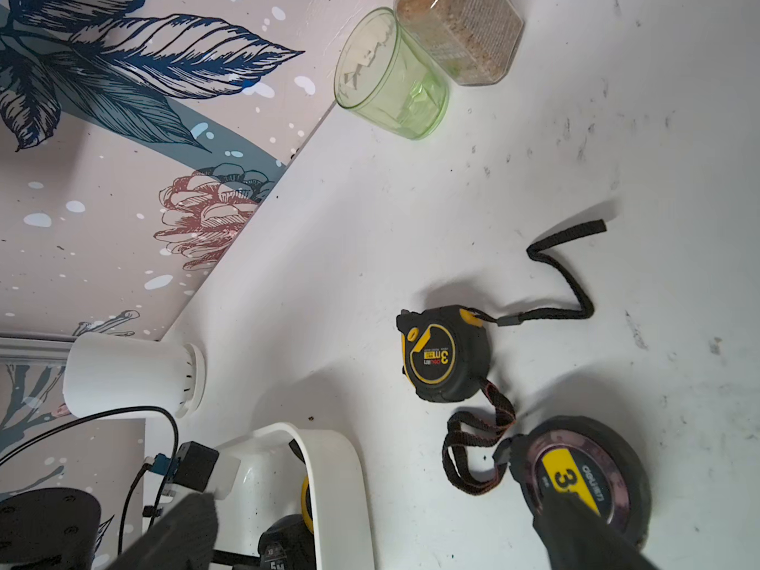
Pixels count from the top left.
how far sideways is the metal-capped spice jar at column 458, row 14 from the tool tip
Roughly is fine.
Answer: Something like 0.05m right.
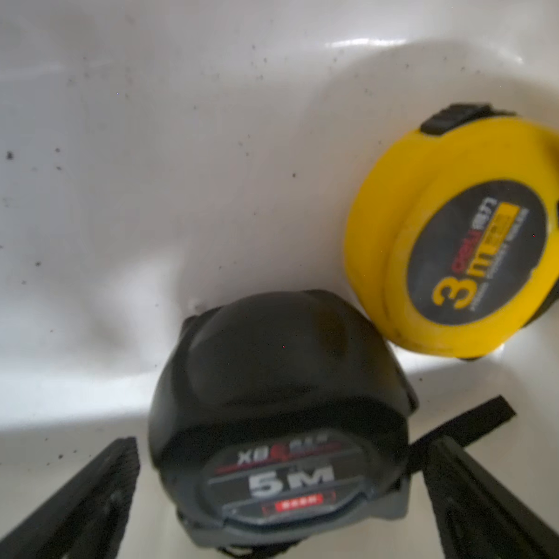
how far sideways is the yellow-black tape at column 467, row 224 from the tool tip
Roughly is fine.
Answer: Something like 0.04m right.
